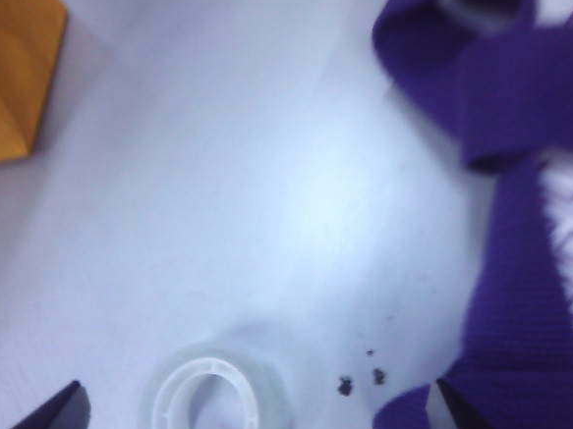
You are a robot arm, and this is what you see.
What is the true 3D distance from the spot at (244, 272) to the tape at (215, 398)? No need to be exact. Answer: 46 mm
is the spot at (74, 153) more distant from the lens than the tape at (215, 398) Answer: Yes
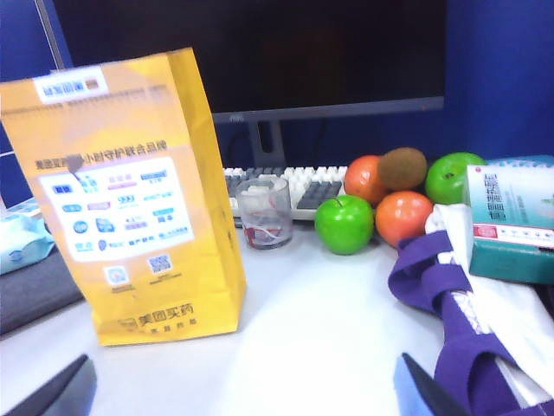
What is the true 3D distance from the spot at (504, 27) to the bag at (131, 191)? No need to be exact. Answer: 566 mm
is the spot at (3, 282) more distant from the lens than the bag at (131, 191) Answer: Yes
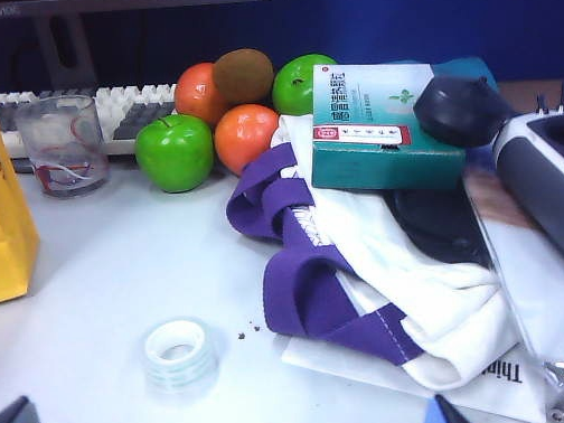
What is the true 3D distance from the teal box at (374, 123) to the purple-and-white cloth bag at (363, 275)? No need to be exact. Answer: 133 mm
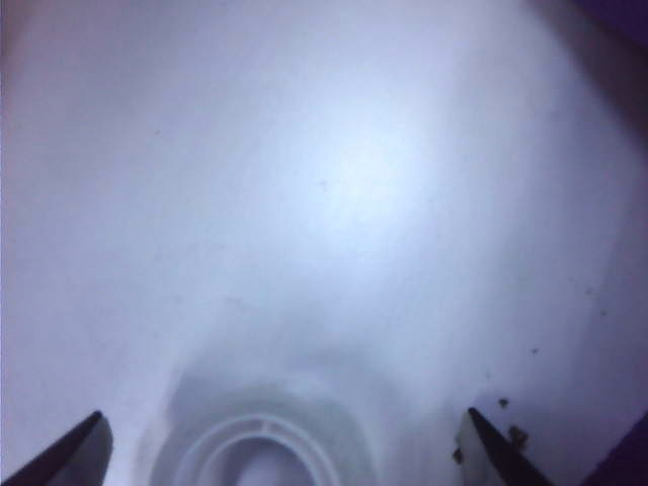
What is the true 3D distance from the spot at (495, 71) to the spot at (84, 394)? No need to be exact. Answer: 129 mm
